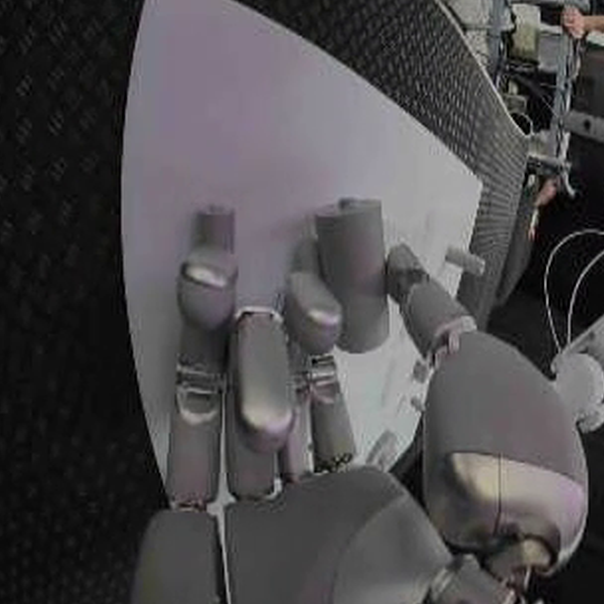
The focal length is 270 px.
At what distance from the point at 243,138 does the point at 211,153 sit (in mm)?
15

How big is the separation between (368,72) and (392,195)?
2.79 inches

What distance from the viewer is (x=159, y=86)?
8.0 cm

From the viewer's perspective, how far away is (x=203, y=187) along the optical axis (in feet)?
0.338

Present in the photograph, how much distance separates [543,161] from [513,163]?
0.720 m

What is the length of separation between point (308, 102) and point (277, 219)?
49mm

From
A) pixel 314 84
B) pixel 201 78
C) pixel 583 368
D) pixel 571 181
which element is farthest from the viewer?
pixel 571 181

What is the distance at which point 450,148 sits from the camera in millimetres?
215

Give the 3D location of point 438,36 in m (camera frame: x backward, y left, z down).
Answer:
(-0.156, -0.100, -0.176)

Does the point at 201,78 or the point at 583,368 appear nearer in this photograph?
the point at 201,78

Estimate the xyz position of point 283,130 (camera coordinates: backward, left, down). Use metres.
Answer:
(-0.115, 0.011, -0.063)

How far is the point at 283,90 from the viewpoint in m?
0.108

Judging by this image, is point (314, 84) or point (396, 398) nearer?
point (314, 84)

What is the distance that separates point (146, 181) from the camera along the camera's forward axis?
3.47 inches

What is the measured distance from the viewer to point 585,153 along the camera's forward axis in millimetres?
615

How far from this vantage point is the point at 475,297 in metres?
0.436

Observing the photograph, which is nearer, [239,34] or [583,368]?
[239,34]

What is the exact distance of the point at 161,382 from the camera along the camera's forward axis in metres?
0.115

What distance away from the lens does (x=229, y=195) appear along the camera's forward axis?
110mm

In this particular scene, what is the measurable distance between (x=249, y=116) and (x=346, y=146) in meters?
0.059

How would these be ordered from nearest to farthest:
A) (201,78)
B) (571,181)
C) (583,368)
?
(201,78) < (583,368) < (571,181)

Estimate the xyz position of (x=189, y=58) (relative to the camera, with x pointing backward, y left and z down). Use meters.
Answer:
(-0.082, 0.045, -0.072)

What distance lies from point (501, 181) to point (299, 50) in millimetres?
445
